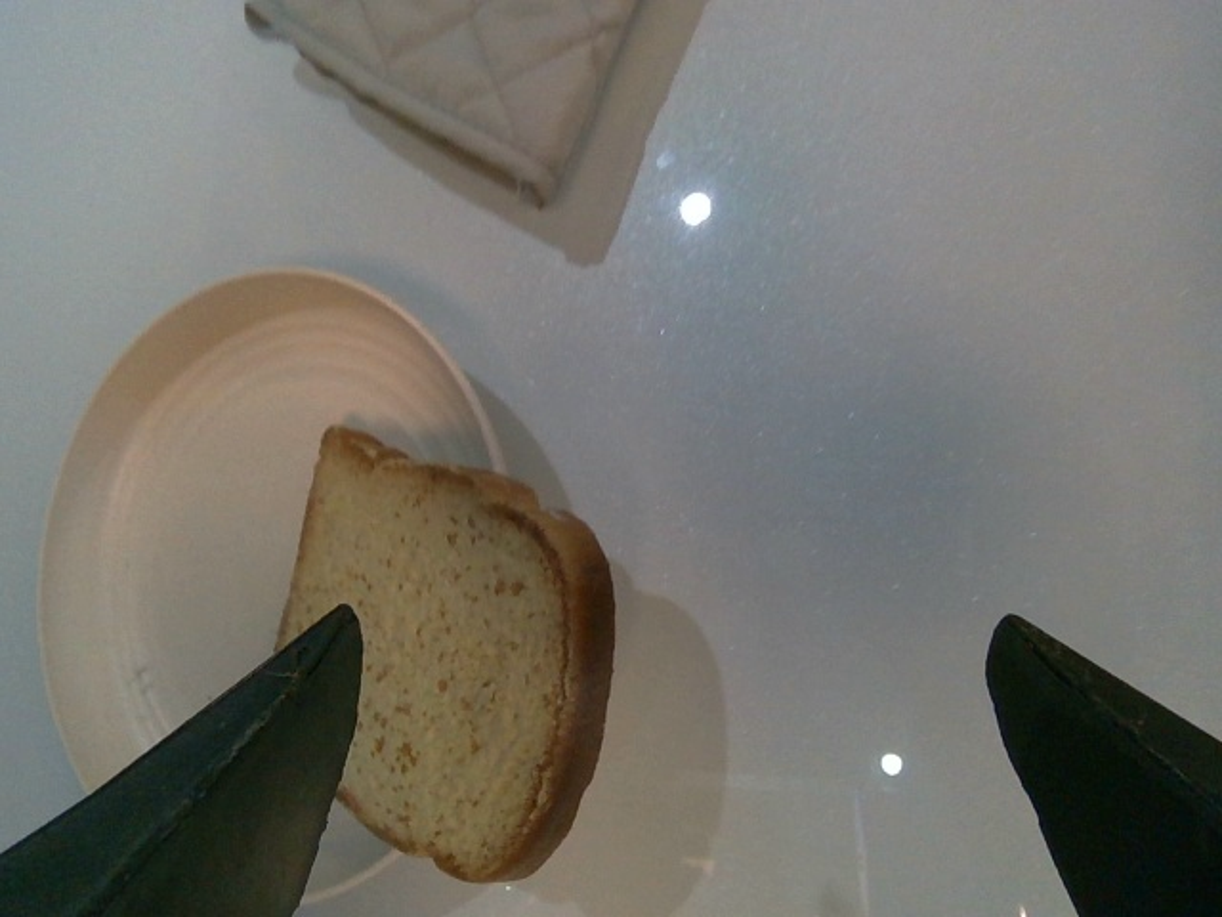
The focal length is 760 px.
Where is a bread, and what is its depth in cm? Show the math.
Location: (459, 652)
Edge pixels: (404, 850), (487, 472)
Span in the image = sqrt((487 - 404)^2 + (850 - 472)^2) = 387 px
Actual span ≈ 10.6 cm
Distance from the camera = focal length * actual span / span in the image = 760 * 10.6 / 387 = 20.8 cm
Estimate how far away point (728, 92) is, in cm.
26.4
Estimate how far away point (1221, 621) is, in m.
0.199
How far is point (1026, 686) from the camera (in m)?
0.093
